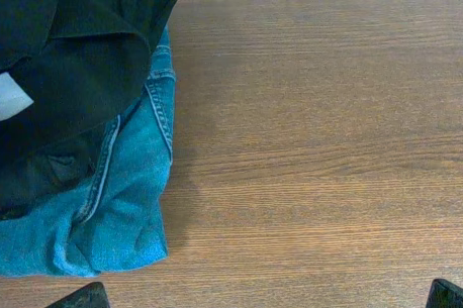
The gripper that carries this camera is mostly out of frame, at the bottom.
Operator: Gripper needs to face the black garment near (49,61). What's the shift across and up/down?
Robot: 158 millimeters to the left / 48 millimeters up
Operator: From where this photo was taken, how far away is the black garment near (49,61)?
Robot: 232 millimeters
